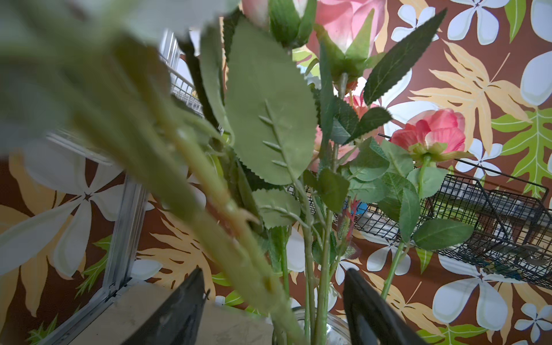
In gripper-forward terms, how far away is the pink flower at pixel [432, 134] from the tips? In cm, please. 16.2
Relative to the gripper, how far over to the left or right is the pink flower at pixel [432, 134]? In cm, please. 18.9 to the right
